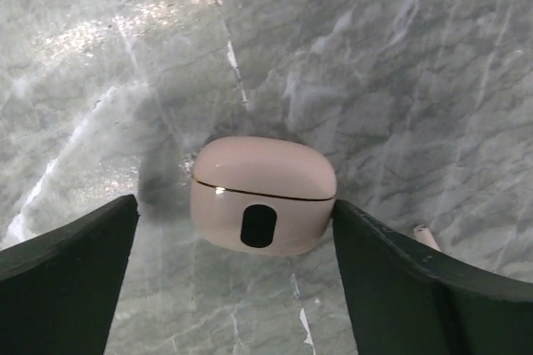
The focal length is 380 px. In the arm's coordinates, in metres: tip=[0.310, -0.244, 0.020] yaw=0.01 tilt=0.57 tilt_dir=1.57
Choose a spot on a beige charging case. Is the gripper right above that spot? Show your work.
Beige charging case: at (262, 192)
Going straight down, the gripper lands at: (234, 206)
Gap right in the image ≈ 0.011 m
Gap up in the image ≈ 0.013 m
Image right, in the arm's axes = (cos(yaw), sin(yaw)) = (cos(0.01), sin(0.01)) = (1.000, 0.010)
Image up, in the arm's axes = (-sin(yaw), cos(yaw)) = (-0.010, 1.000)
Move = gap right × image right + gap up × image up = 0.011 × (1.000, 0.010) + 0.013 × (-0.010, 1.000) = (0.011, 0.013) m
Goal = tip + move = (0.310, -0.244) + (0.011, 0.013) = (0.321, -0.231) m
Length of the move = √(0.011² + 0.013²) = 0.017 m
Lined up (within 0.02 m)? 0.017 < 0.02, so yes
